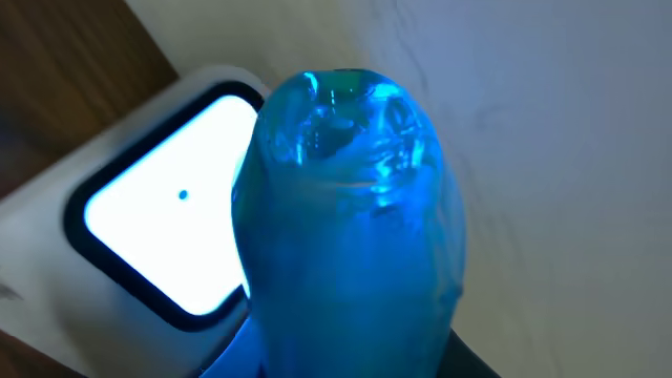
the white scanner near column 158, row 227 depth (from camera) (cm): 12
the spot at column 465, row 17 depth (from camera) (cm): 13
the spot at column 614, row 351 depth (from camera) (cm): 23
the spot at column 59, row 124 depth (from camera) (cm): 16
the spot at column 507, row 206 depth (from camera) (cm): 17
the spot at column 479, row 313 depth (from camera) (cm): 24
